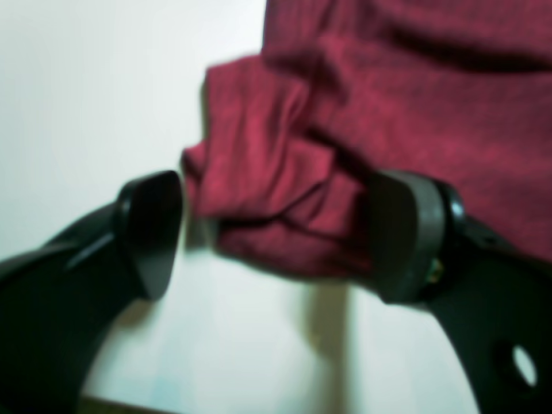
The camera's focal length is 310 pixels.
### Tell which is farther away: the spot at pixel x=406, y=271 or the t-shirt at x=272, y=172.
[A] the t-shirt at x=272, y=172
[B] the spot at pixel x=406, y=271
A

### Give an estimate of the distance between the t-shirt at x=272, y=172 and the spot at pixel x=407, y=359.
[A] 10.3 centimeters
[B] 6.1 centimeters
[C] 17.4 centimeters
A

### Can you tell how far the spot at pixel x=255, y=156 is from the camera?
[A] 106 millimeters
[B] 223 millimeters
A

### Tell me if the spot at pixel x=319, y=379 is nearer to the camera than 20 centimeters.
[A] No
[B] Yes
B

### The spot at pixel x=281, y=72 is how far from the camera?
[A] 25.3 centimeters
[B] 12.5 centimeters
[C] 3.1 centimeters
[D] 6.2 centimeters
B

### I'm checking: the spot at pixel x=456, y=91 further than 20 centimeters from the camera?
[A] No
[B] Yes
A

